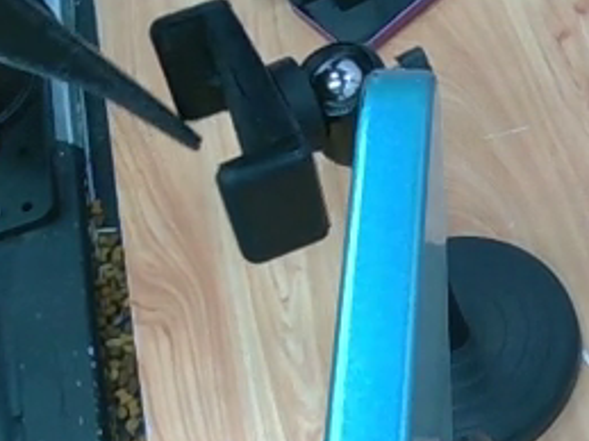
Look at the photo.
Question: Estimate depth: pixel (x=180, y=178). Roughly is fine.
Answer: 22 inches

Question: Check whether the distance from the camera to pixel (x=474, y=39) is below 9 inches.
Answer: No

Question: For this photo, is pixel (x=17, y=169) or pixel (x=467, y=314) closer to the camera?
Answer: Pixel (x=467, y=314)

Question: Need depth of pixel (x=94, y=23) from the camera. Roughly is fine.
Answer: 25 inches

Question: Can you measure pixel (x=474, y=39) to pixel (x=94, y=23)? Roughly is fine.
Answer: 10 inches

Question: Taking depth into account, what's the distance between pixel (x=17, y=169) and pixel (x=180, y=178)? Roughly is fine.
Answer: 4 inches

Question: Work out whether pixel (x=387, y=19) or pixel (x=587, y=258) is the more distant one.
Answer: Pixel (x=387, y=19)

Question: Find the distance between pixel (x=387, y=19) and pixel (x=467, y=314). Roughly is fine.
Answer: 8 inches

